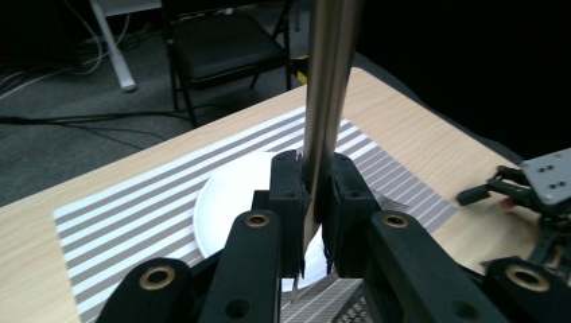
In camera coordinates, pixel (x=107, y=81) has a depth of 1644mm.
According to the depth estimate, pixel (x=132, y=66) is 1749mm from the camera.
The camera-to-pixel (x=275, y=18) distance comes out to 2236mm.
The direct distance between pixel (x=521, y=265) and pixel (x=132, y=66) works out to 2037mm.
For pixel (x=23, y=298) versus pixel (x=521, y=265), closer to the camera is pixel (x=521, y=265).
